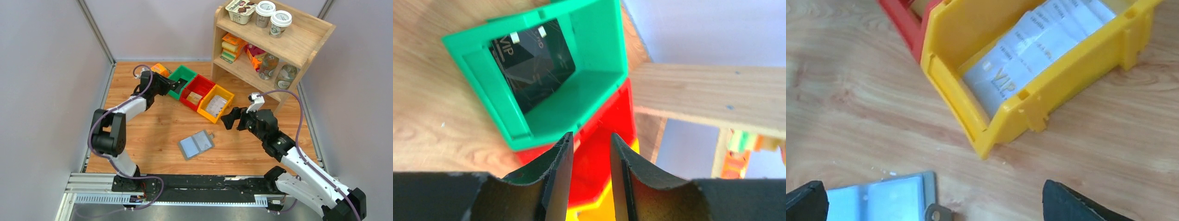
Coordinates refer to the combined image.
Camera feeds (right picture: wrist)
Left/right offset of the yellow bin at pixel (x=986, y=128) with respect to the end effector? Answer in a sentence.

The left/right displacement of the yellow bin at pixel (x=986, y=128) relative to the tool tip is 0.048 m to the right.

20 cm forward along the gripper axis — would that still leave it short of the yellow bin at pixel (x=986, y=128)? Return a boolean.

False

